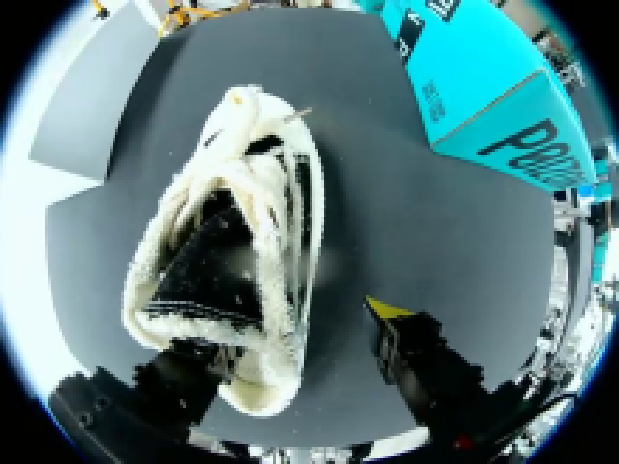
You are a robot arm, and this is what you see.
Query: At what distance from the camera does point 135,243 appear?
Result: 15.9 cm
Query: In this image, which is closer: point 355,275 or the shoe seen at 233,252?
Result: the shoe seen at 233,252
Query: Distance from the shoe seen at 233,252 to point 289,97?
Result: 16.9 cm
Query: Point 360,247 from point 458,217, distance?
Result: 11.7 cm
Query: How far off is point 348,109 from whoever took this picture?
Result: 17.2 cm
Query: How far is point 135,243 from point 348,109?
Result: 26.0 cm
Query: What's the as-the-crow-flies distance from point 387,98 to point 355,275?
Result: 18.5 cm
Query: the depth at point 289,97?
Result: 17.0 cm
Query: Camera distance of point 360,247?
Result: 16.8 cm
